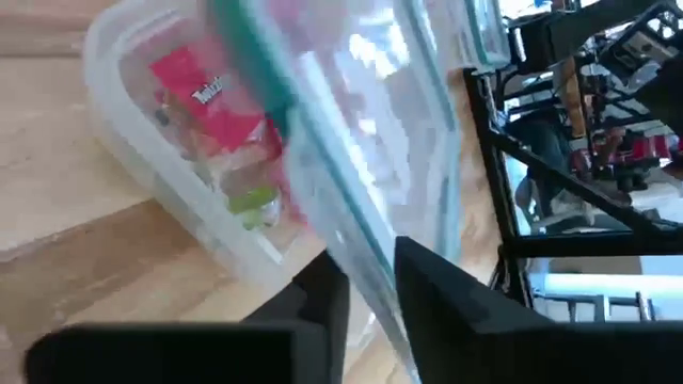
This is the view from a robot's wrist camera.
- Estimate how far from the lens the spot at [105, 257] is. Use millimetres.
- Estimated at 167 millimetres.
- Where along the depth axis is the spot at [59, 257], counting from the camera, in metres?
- About 0.152 metres from the camera.
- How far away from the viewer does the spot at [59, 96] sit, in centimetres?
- Close to 16.3 centimetres.
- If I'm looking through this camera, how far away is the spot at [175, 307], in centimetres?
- Somewhere near 19.2 centimetres.
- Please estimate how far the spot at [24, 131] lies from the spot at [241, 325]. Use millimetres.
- 178 millimetres or so.
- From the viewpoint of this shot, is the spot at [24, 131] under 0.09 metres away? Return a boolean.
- False
